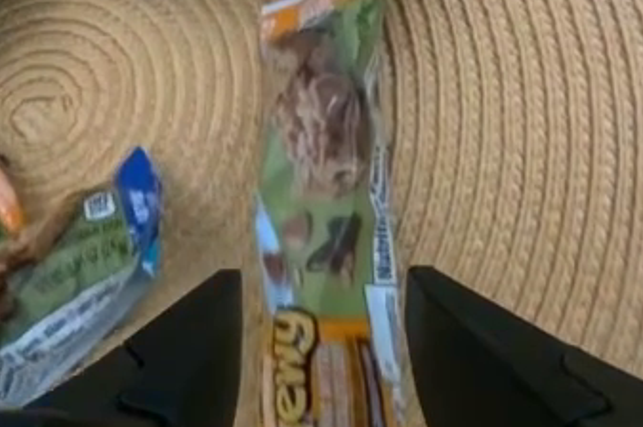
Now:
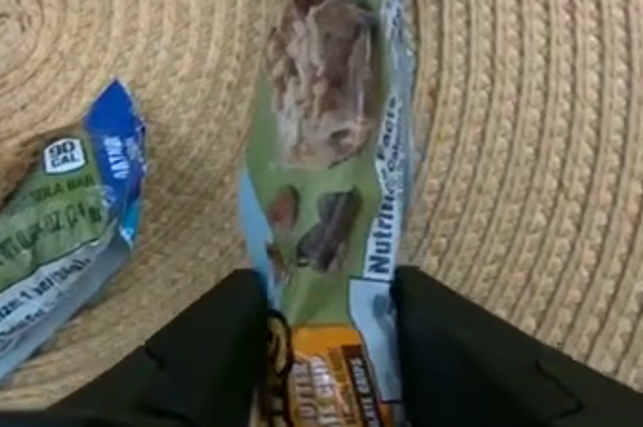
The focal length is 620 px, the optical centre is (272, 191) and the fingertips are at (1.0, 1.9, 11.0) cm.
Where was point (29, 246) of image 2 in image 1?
[74, 275]
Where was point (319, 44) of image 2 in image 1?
[320, 107]
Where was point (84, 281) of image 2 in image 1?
[115, 304]
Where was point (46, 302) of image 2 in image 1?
[86, 319]
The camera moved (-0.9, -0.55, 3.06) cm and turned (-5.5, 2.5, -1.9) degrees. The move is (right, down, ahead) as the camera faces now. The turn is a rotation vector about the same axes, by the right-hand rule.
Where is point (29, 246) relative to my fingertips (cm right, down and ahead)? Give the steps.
Match in image 1: (74, 275)
Lens distortion: small
Corrected for the turn = (74, 275) rotated by (5.5, -2.5, 1.9) degrees = (44, 209)
Disparity in y = 209 − 246 = -37 px
Pixels from centre = 209 − 191 = 18 px
Depth = (focal length × move down − pixels from centre × move ahead) ÷ disparity = (620 × (-0.55) − 18 × 3.06) ÷ (-37) = (-341 − 55.08) ÷ (-37) = -396.08 ÷ (-37) = 10.7 cm
Right of the camera = (x − centre x) × depth ÷ focal length = (29 − 272) × 10.7 ÷ 620 = -4.2 cm
Down from the camera = (y − centre y) × depth ÷ focal length = (246 − 191) × 10.7 ÷ 620 = 0.9 cm
From the fingertips = (right, down, depth) − fingertips = (-4.2, 0.9, 10.7) − (1.0, 1.9, 11.0) = (-5.2, -1.0, -0.3) cm
Would the fingertips close on that exact spot? no
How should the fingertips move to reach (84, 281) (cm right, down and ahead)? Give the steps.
Match in image 1: (115, 304)
Lens distortion: small
Corrected for the turn = (115, 304) rotated by (5.5, -2.5, 1.9) degrees = (85, 239)
Disparity in y = 239 − 281 = -42 px
Pixels from centre = 239 − 191 = 48 px
Depth = (focal length × move down − pixels from centre × move ahead) ÷ disparity = (620 × (-0.55) − 48 × 3.06) ÷ (-42) = (-341 − 146.88) ÷ (-42) = -487.88 ÷ (-42) = 11.6 cm
Right of the camera = (x − centre x) × depth ÷ focal length = (84 − 272) × 11.6 ÷ 620 = -3.5 cm
Down from the camera = (y − centre y) × depth ÷ focal length = (281 − 191) × 11.6 ÷ 620 = 1.7 cm
From the fingertips = (right, down, depth) − fingertips = (-3.5, 1.7, 11.6) − (1.0, 1.9, 11.0) = (-4.5, -0.2, 0.6) cm
Would the fingertips close on that exact spot? maybe
